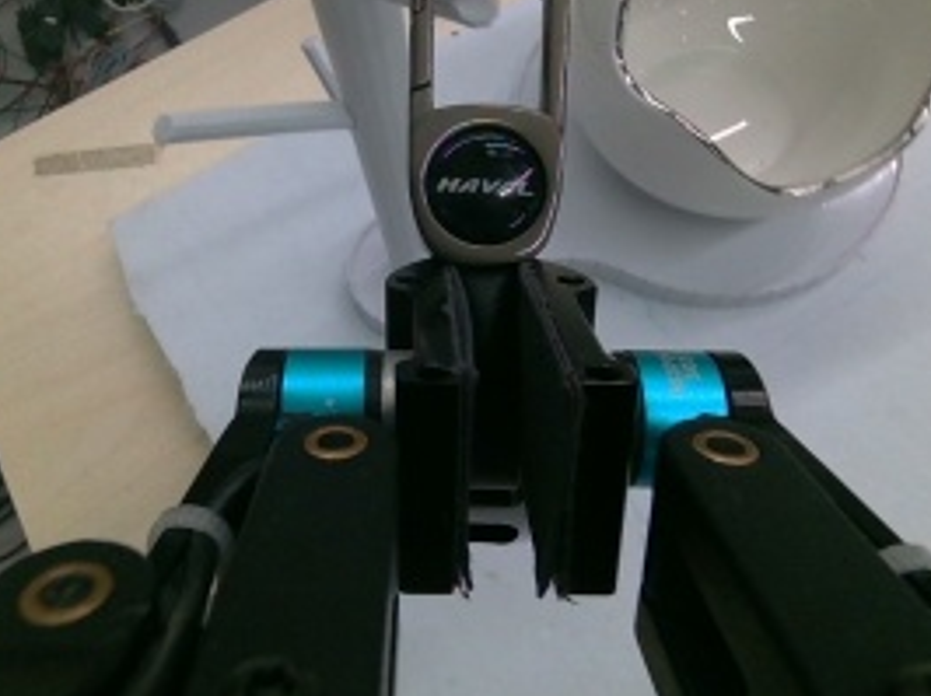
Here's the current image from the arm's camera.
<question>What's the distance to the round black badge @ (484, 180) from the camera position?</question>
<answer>Close to 12.1cm.</answer>
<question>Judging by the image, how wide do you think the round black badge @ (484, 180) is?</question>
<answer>Looks like 1.9cm.</answer>
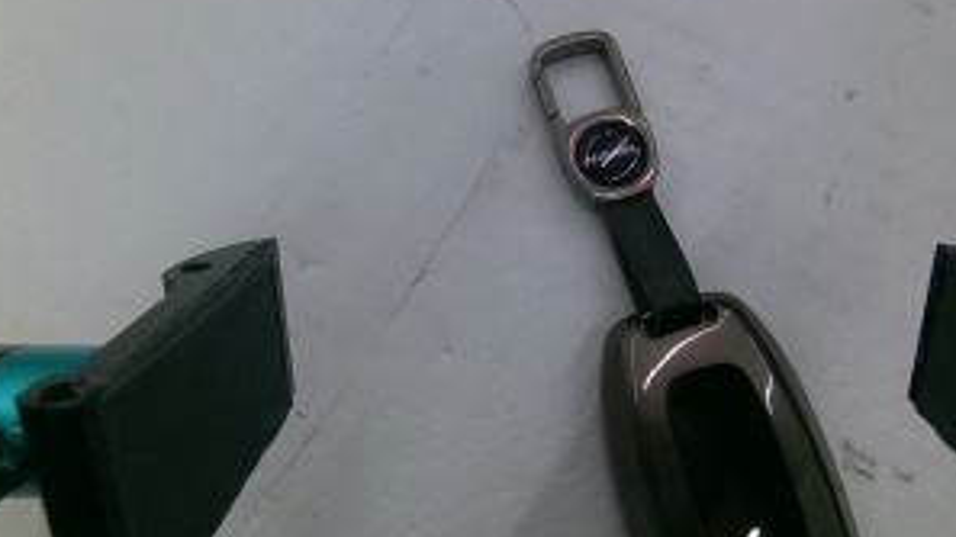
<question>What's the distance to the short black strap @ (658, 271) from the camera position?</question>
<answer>Close to 14.1cm.</answer>
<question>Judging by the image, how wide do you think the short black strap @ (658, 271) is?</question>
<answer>Looks like 1.2cm.</answer>
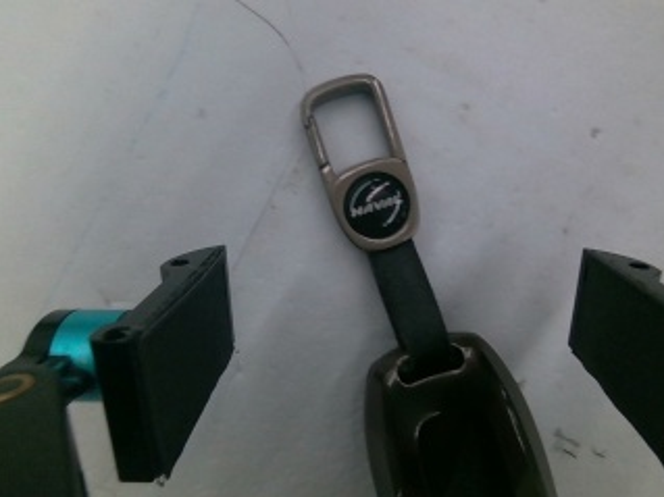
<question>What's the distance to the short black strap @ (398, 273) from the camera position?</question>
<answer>Close to 10.6cm.</answer>
